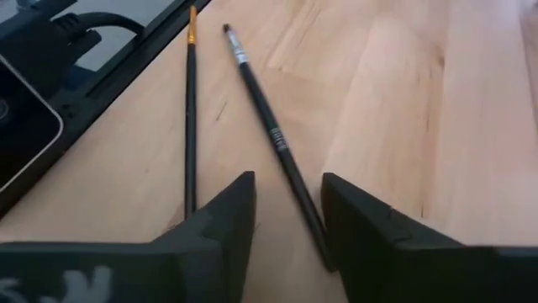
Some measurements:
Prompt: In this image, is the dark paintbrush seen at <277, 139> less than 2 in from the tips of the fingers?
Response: Yep

